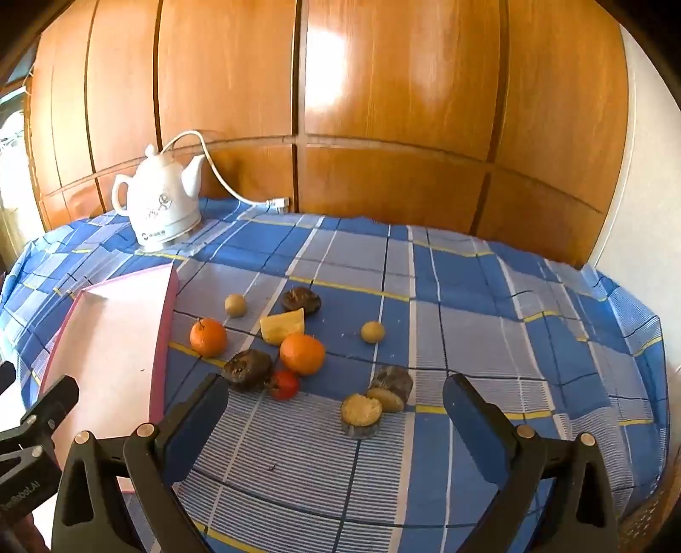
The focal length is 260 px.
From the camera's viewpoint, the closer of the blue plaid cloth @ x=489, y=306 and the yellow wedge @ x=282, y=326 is the yellow wedge.
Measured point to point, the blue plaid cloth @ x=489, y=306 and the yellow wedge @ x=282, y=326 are 283 millimeters apart.
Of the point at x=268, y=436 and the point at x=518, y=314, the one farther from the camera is the point at x=518, y=314.
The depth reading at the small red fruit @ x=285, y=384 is 210 millimeters.
